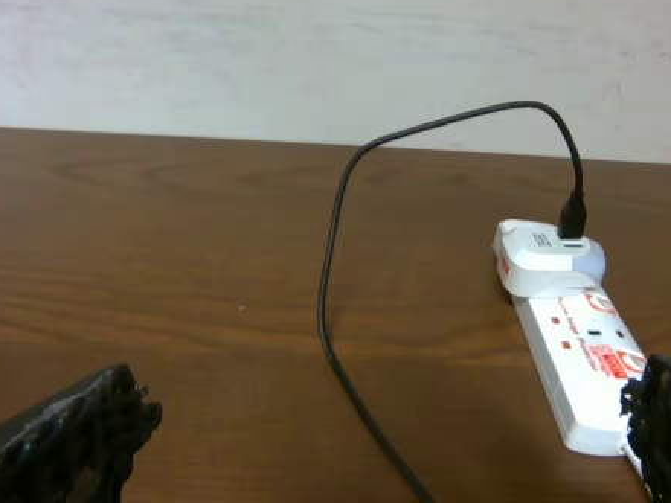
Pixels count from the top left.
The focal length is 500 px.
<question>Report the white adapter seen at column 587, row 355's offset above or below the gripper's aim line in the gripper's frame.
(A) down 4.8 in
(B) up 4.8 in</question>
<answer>(A)</answer>
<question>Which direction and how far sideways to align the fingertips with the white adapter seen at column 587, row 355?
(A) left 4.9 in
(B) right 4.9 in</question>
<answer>(B)</answer>
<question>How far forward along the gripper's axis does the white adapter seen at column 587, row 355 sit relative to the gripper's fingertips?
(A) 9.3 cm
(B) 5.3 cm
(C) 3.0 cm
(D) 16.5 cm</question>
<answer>(D)</answer>
